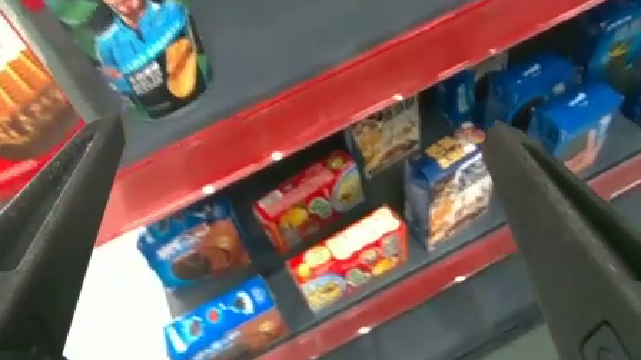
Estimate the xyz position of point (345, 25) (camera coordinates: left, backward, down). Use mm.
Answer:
(-17, -326, -108)

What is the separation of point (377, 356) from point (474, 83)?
1.613 ft

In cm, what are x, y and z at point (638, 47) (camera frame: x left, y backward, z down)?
(-47.9, -75.6, -20.2)

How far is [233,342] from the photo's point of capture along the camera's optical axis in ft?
1.83

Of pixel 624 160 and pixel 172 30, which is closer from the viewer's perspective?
pixel 172 30

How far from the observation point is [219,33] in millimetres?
345

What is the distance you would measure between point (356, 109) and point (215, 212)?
36.0 cm

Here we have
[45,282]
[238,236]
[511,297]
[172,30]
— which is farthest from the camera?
[511,297]

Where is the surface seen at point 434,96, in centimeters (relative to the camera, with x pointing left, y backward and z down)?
(-18.1, -77.4, -13.6)

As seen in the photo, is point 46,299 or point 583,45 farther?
point 583,45

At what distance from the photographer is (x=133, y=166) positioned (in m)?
0.28

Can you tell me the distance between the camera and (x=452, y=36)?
0.33 meters

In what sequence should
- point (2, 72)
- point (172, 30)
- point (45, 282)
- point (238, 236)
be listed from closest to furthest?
point (45, 282)
point (2, 72)
point (172, 30)
point (238, 236)

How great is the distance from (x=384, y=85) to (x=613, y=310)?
0.25 metres

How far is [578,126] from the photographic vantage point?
0.59 meters

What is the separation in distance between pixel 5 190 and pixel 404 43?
273mm

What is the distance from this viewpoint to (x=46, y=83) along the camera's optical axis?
23.8cm

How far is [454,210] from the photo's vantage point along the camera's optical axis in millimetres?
612

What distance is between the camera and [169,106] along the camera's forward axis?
0.29 metres

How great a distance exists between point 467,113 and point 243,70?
512 mm

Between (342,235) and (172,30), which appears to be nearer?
(172,30)

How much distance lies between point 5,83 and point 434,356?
825 millimetres

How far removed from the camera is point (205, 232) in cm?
62.2
